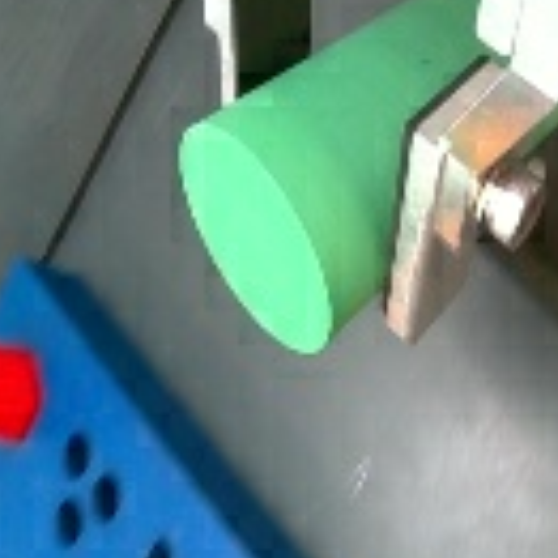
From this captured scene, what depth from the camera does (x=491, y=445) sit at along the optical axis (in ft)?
0.99

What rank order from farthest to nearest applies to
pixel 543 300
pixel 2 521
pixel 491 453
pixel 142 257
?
1. pixel 142 257
2. pixel 2 521
3. pixel 491 453
4. pixel 543 300

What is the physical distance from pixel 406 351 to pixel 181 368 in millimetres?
135

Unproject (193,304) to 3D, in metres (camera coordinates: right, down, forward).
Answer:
(-0.049, 0.012, 0.388)

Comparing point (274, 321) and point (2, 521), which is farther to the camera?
point (2, 521)

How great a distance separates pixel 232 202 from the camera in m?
0.14

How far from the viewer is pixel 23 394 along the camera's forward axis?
0.36 metres

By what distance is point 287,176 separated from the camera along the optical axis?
0.13 m

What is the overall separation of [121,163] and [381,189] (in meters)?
0.32

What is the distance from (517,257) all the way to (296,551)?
15.6 cm

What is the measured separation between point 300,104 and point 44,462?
275 mm

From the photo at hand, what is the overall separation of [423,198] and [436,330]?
0.21 meters

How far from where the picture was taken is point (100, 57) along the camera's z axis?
0.42 m

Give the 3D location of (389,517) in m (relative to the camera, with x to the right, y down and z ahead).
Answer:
(0.054, 0.087, 0.318)

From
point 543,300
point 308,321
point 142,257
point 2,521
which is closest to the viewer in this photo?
point 308,321

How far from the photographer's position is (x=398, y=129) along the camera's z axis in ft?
0.47

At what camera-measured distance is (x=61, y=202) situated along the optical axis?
0.43 metres

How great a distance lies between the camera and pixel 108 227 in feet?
1.40

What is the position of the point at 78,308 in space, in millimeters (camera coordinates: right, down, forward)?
(-116, 13, 389)

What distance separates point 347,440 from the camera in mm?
333

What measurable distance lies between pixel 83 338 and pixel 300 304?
0.25 meters

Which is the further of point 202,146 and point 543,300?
point 543,300

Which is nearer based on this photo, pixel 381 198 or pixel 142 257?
pixel 381 198
